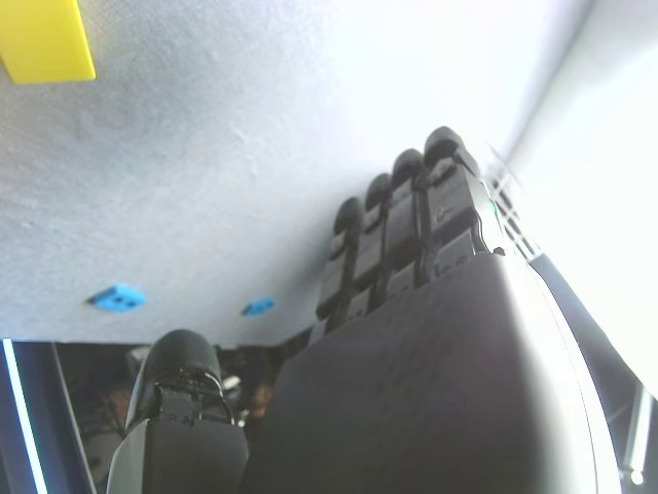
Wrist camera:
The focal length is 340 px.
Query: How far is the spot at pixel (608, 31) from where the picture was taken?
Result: 32.8 centimeters.
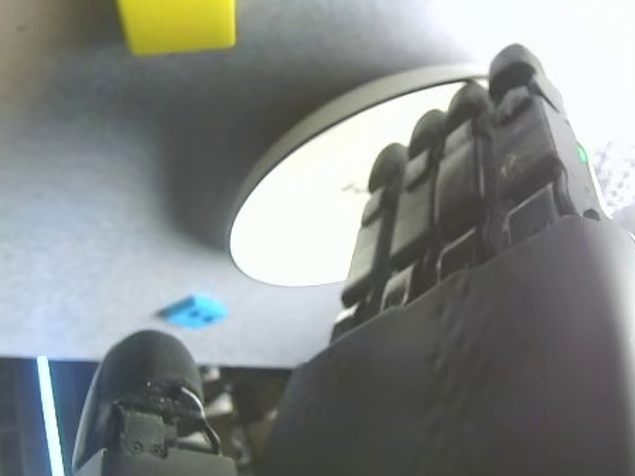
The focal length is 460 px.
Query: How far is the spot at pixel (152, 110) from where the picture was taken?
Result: 17.8 centimeters.
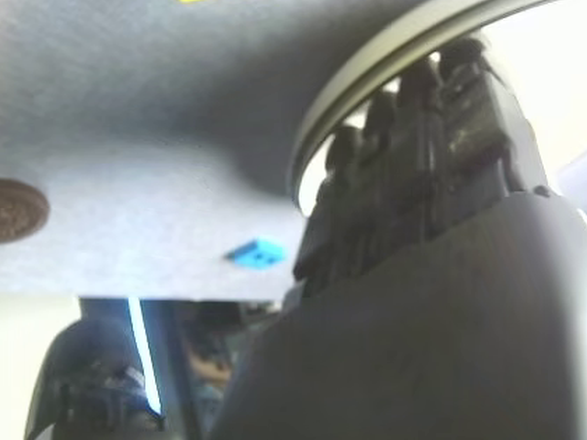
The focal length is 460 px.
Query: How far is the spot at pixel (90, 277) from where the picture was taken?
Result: 28.8 centimeters.
